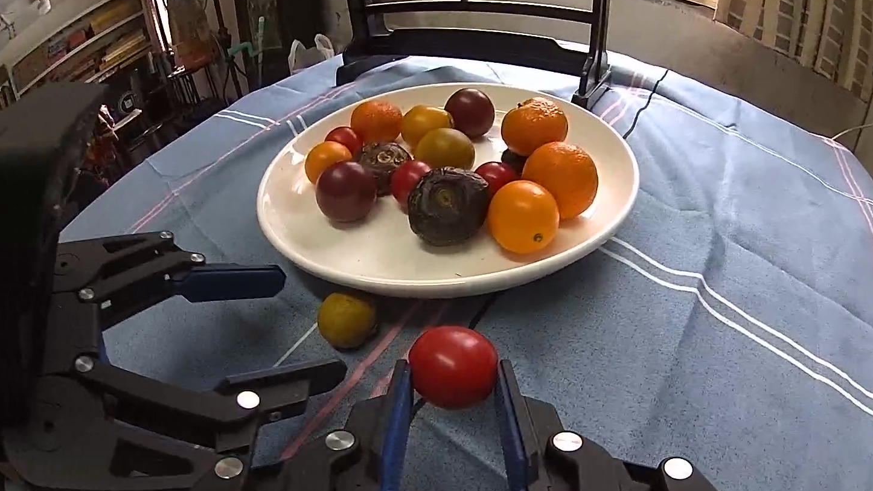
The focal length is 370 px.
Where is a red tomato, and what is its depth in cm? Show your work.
Location: (453, 366)
Edge pixels: (410, 367), (497, 367)
Span in the image = 497 - 410 = 87 px
Actual span ≈ 2.9 cm
Depth = focal length · actual span / span in the image = 370 · 2.9 / 87 = 12.3 cm
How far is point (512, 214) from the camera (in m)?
0.180
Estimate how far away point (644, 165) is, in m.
0.278
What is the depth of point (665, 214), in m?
0.233
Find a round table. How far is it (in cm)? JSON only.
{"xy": [724, 241], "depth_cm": 21.2}
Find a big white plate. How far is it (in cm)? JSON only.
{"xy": [619, 180], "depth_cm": 21.3}
